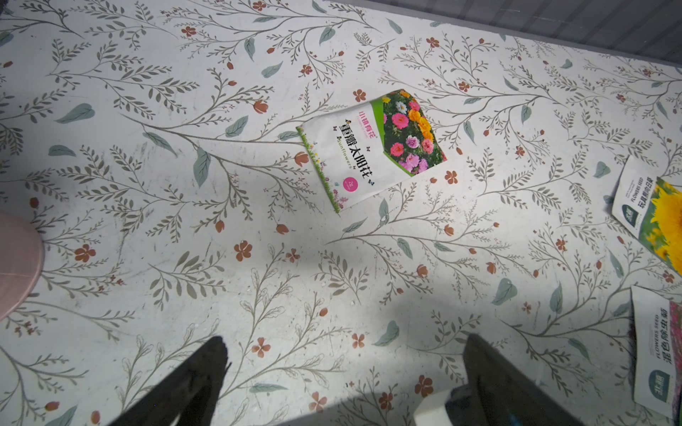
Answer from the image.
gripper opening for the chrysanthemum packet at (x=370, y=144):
10.0 cm
